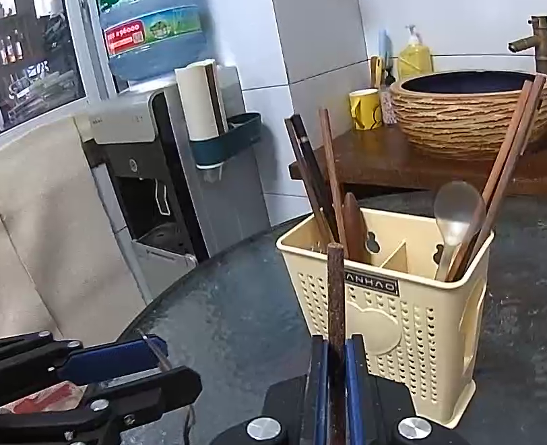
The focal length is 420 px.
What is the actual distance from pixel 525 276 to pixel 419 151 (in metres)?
0.51

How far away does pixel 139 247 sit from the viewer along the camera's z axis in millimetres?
1201

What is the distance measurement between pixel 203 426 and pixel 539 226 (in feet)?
1.68

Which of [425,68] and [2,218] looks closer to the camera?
[2,218]

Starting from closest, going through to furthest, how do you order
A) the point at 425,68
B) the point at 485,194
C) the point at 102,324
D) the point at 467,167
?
1. the point at 485,194
2. the point at 467,167
3. the point at 425,68
4. the point at 102,324

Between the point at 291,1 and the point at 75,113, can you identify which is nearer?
the point at 291,1

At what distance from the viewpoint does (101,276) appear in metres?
1.17

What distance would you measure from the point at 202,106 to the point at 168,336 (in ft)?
1.78

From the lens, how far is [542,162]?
68.9cm

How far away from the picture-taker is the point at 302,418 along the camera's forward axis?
0.08 metres

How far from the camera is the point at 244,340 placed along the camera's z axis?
0.46 metres

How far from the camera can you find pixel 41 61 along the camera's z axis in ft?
3.32

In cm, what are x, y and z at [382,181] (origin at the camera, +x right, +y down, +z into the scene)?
(22.6, -8.7, 84.4)

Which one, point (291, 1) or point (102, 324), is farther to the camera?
point (102, 324)

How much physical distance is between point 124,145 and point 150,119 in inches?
6.67

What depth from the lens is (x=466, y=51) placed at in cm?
100.7

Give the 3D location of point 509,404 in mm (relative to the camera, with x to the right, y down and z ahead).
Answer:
(195, 154, 283)

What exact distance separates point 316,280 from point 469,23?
102.8 centimetres

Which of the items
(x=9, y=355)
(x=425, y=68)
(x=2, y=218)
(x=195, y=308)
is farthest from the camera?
(x=425, y=68)

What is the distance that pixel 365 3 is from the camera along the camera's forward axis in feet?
3.71

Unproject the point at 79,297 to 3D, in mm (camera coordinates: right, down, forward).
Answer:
(-578, 210, 1118)

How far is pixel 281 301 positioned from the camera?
1.669 ft

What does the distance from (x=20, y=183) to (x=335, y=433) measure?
1.11m
